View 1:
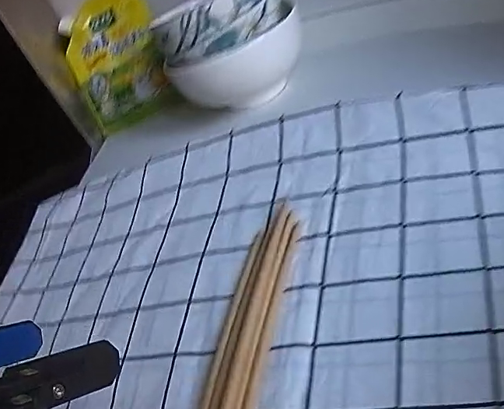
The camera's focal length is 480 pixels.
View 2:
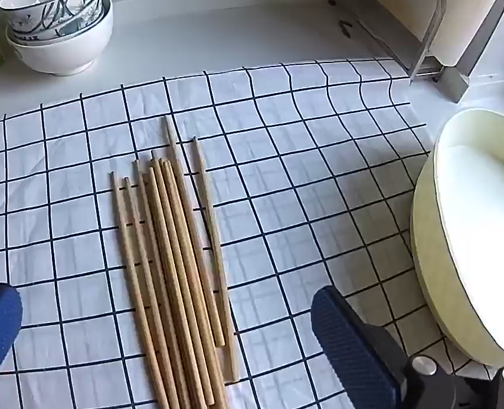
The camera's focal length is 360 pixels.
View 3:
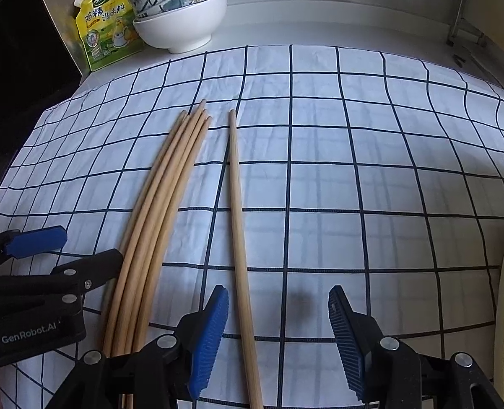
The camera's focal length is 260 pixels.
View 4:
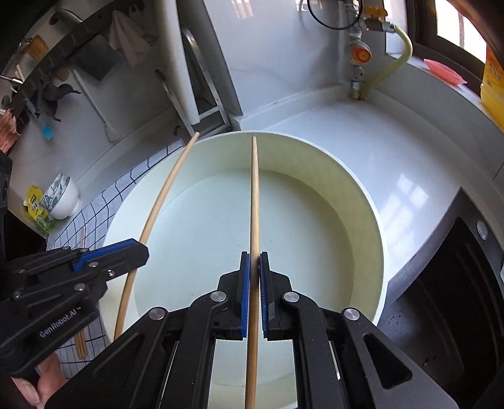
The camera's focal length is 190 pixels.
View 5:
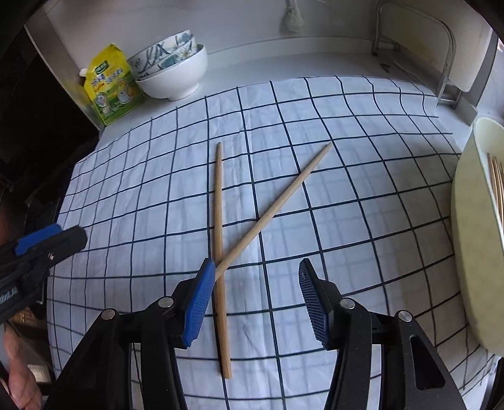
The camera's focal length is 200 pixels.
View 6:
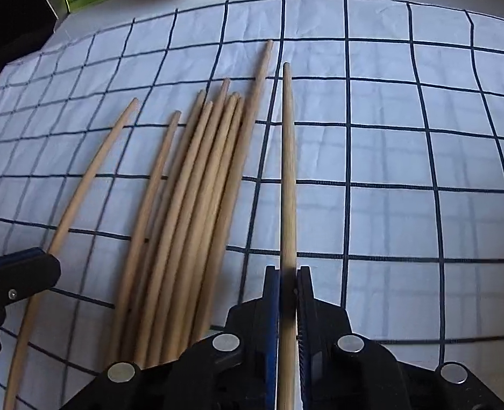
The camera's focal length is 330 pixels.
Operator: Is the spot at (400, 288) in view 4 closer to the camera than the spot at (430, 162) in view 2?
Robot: Yes.
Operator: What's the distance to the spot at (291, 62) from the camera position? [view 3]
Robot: About 23.3 cm.
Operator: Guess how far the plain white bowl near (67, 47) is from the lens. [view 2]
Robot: About 32.7 cm.
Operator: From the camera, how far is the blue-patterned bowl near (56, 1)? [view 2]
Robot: About 27.8 cm.
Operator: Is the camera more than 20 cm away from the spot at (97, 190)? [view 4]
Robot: Yes.
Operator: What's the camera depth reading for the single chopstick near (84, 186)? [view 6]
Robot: About 20.0 cm.
